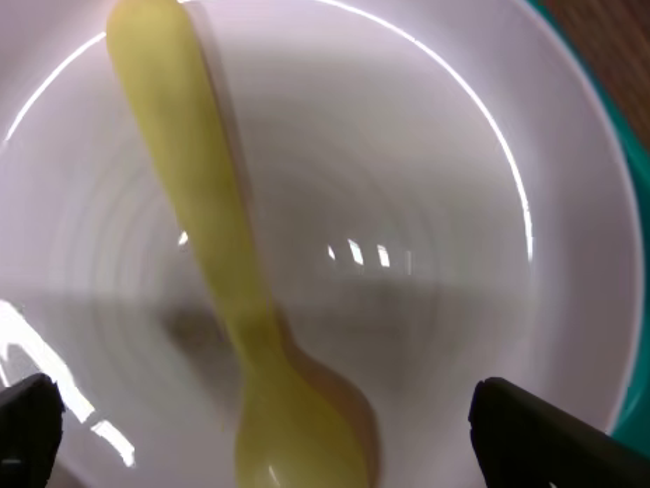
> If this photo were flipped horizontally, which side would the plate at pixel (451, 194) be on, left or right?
left
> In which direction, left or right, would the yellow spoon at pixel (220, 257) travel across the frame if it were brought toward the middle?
right
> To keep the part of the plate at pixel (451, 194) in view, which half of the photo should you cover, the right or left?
left
